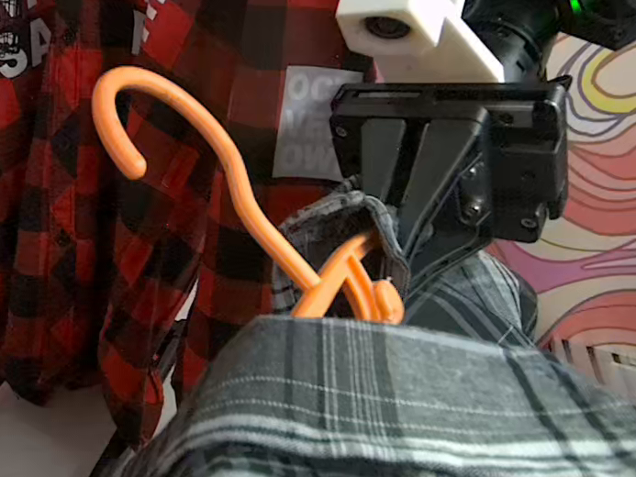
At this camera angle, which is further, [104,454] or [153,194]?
[104,454]

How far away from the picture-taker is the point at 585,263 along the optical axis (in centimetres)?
90.8

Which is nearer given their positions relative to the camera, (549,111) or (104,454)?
(549,111)

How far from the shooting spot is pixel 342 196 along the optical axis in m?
0.26

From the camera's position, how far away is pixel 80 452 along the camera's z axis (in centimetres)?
58.5

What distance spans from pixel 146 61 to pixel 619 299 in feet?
2.36

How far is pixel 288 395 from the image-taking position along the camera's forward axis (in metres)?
0.15

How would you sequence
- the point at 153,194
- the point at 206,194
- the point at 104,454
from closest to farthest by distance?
the point at 153,194, the point at 206,194, the point at 104,454

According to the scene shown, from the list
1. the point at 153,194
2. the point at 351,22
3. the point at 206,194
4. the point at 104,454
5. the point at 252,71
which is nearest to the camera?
the point at 351,22

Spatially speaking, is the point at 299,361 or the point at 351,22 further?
the point at 351,22

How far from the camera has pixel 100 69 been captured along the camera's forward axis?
0.46 m

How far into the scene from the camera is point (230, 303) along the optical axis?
0.46 meters

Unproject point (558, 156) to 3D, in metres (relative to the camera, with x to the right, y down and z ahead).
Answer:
(0.098, -0.035, 0.306)

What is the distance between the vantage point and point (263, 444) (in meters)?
0.14

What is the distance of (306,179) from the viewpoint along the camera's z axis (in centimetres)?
43.2

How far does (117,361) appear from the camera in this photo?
1.692 feet

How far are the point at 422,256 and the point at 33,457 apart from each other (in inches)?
18.03

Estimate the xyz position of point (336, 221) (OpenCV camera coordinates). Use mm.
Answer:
(4, -7, 251)

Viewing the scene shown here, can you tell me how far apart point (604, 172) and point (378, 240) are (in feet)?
2.25

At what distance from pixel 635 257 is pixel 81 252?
69.3cm

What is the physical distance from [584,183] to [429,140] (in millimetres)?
627

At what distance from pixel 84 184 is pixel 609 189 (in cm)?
64.6

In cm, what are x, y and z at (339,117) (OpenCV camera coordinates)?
(0.7, -5.7, 32.0)
